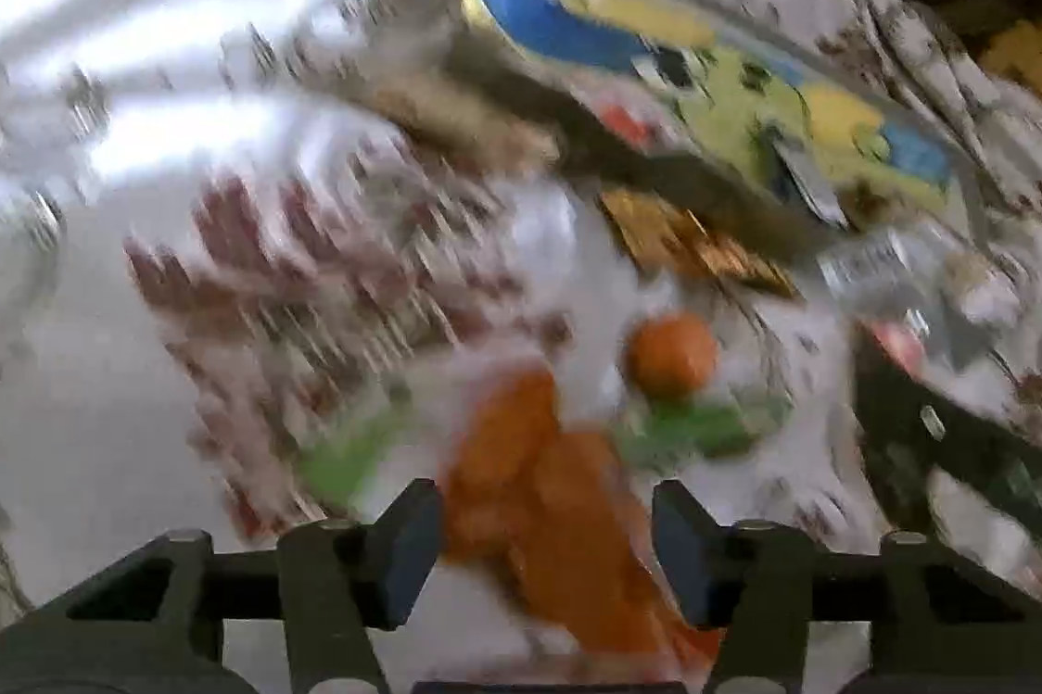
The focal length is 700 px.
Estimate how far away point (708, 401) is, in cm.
27.9
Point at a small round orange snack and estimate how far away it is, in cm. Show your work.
Position in the image: (671, 357)
Edges: (626, 356), (717, 356)
Span in the image = 717 − 626 = 91 px
True span ≈ 3.8 cm
Depth = focal length × true span / span in the image = 700 × 3.8 / 91 = 29.2 cm
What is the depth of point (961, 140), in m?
0.513
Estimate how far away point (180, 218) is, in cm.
21.5
